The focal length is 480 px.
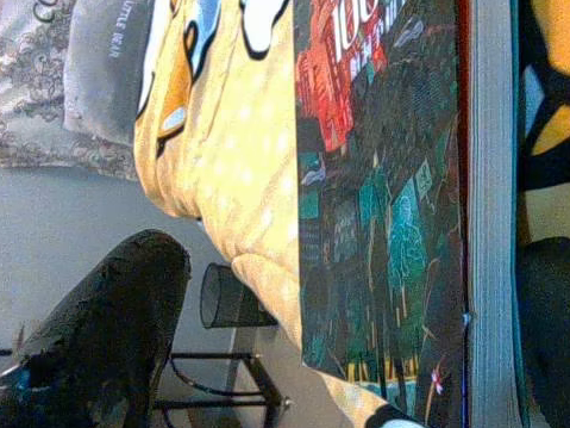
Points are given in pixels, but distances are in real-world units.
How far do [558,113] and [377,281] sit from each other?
6.4 cm

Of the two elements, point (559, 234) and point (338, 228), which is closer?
point (559, 234)

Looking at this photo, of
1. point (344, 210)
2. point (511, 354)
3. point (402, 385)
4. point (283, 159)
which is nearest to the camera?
point (511, 354)

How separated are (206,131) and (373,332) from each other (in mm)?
309

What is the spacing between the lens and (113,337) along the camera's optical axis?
69mm

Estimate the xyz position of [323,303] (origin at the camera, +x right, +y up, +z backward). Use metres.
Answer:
(0.014, -0.034, -0.182)

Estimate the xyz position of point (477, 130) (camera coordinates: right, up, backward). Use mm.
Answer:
(39, 17, -94)

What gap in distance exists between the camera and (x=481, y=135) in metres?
0.094

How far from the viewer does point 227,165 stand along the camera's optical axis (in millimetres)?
346

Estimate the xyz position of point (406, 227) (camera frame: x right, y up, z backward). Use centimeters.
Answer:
(3.0, -0.3, -11.6)

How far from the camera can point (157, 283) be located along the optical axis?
8.6cm

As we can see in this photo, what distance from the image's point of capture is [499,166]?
94mm

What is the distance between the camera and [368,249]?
141mm

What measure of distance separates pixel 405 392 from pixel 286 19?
0.202 metres

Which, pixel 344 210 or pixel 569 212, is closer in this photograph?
pixel 569 212

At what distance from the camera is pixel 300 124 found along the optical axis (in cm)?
21.1

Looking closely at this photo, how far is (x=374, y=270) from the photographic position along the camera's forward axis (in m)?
0.136

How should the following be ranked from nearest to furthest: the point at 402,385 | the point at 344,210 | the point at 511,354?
the point at 511,354, the point at 402,385, the point at 344,210

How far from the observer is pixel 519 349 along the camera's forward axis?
0.089 meters

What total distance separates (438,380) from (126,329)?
0.062 meters

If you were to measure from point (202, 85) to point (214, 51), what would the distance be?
0.043m
